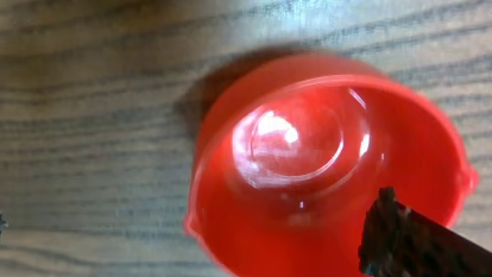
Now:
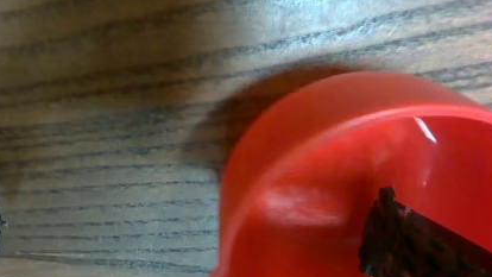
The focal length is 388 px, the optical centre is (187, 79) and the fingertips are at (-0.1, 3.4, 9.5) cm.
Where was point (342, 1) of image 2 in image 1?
[317, 17]
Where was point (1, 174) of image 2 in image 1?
[35, 159]
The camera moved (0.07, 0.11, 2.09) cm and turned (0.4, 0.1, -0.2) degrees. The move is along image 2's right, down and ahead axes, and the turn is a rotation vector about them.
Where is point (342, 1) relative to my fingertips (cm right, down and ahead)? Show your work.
Match in image 1: (317, 17)
Lens distortion: small
With the camera's turn undone = (317, 17) rotated by (-0.4, -0.1, 0.2) degrees = (316, 20)
Parallax in x = 316 - 342 = -26 px
Pixels from centre = 316 - 187 = 129 px
Depth = (focal length * move right - pixels from centre * move ahead) / parallax = (388 * 0.07 - 129 * 2.09) / (-26) = (27.16 - 269.61) / (-26) = -242.45 / (-26) = 9.3 cm
Right of the camera = (x - centre x) * depth / focal length = (342 - 187) * 9.3 / 388 = 3.7 cm
Down from the camera = (y - centre y) * depth / focal length = (1 - 79) * 9.3 / 388 = -1.9 cm
From the fingertips = (right, down, depth) - fingertips = (3.7, -1.9, 9.3) - (-0.1, 3.4, 9.5) = (3.8, -5.3, -0.2) cm
Between the fingers? no
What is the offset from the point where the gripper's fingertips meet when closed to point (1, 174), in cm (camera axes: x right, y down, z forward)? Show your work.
Match in image 1: (35, 159)
Lens distortion: small
With the camera's turn undone = (35, 159) rotated by (-0.4, -0.1, 0.2) degrees = (34, 161)
Parallax in x = 34 - 1 = 33 px
Pixels from centre = 34 - 187 = -153 px
Depth = (focal length * move right - pixels from centre * move ahead) / parallax = (388 * 0.07 - (-153) * 2.09) / 33 = (27.16 - (-319.77)) / 33 = 346.93 / 33 = 10.5 cm
Right of the camera = (x - centre x) * depth / focal length = (1 - 187) * 10.5 / 388 = -5.0 cm
Down from the camera = (y - centre y) * depth / focal length = (174 - 79) * 10.5 / 388 = 2.6 cm
From the fingertips = (right, down, depth) - fingertips = (-5.0, 2.6, 10.5) - (-0.1, 3.4, 9.5) = (-4.9, -0.8, 1.0) cm
Between the fingers? maybe
